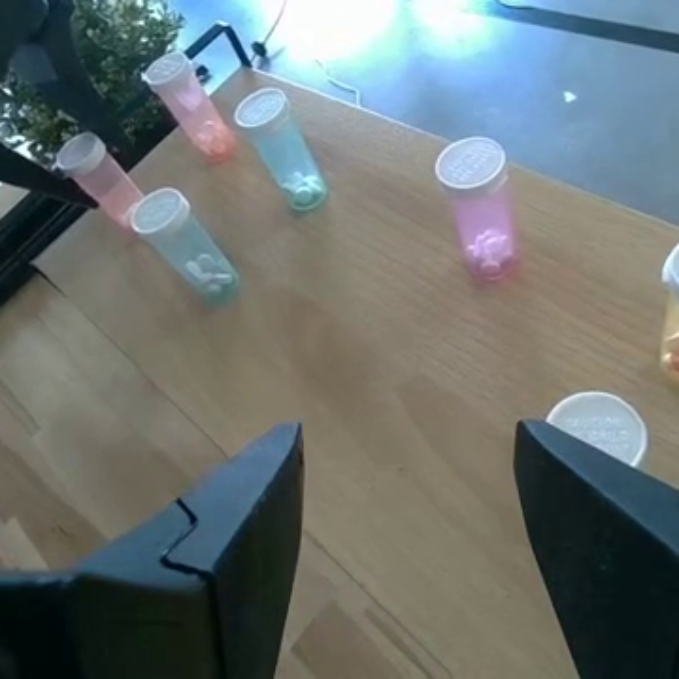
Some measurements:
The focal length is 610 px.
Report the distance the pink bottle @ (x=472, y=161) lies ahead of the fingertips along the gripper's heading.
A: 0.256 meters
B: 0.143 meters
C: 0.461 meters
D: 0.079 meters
B
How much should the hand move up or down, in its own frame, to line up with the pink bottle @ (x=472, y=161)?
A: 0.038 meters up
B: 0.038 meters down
A
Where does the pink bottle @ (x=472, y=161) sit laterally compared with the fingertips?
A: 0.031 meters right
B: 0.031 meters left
A
